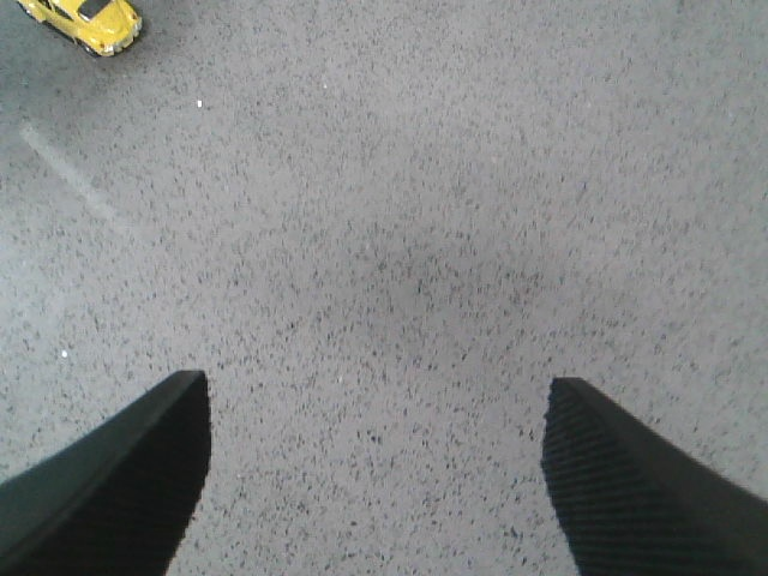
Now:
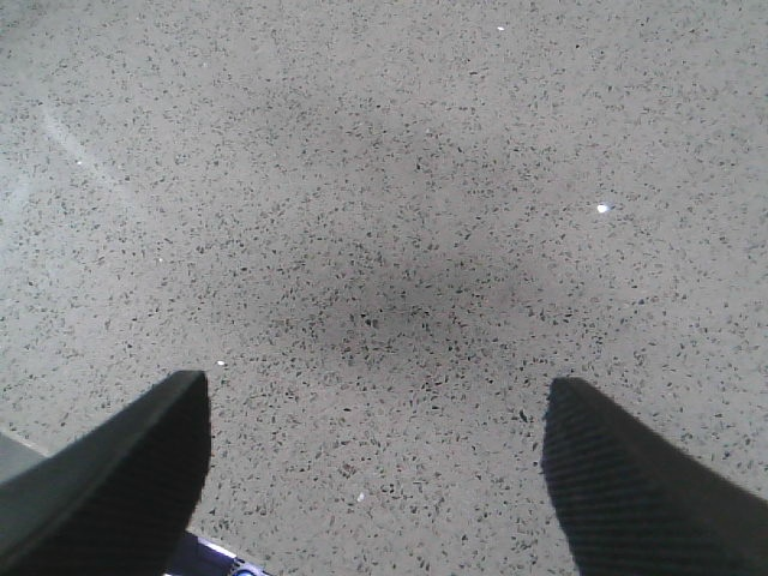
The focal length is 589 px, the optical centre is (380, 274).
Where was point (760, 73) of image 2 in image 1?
[726, 207]
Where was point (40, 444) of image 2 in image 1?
hidden
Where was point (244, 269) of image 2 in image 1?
[260, 386]
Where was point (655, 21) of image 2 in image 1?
[632, 155]
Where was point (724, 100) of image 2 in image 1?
[693, 232]
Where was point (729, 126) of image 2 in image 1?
[697, 258]
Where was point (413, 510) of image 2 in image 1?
out of view
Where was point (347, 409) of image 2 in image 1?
[353, 525]
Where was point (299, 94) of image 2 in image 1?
[311, 217]
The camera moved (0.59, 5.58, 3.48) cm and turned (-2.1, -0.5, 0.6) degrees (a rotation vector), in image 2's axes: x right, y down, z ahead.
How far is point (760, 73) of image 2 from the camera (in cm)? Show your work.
Same point in image 1: (726, 207)
Lens distortion: small
Without the rotation = (726, 207) rotated by (2.1, 0.5, -0.6) degrees = (734, 181)
Parallax in y = 181 - 73 = 108 px
Pixels from centre = 181 - 274 = -93 px
Depth = (focal length * move down - pixels from centre * move ahead) / parallax = (589 * 5.58 - (-93) * 3.48) / 108 = (3286.62 - (-323.64)) / 108 = 3610.26 / 108 = 33.4 cm
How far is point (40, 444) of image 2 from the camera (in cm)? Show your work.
Same point in image 1: hidden, so can't triangulate
Estimated depth: about 28.4 cm
